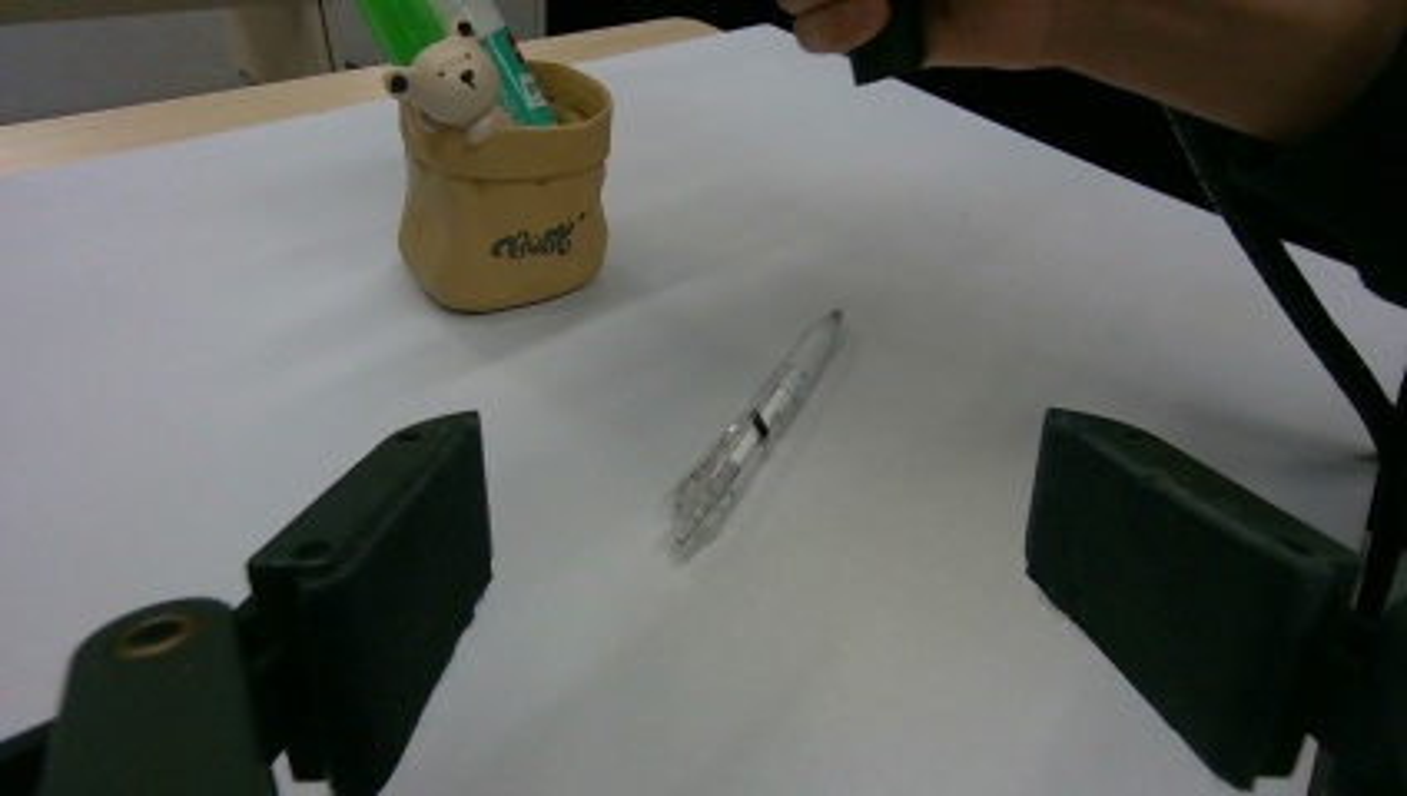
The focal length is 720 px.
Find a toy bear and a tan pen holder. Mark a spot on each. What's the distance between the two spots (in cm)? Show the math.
Toy bear: pixel (446, 84), depth ≈ 22.4 cm
Tan pen holder: pixel (499, 217), depth ≈ 26.2 cm
Offset across the image ≈ 3.3 cm
Depth offset = 26.2 - 22.4 = 3.8 cm
Straight-line distance = √(offset across the image² + depth offset²) = √(3.3² + 3.8²) = 5.0 cm
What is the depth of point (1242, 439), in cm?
30.6
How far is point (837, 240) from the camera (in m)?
0.377
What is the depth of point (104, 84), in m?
1.648
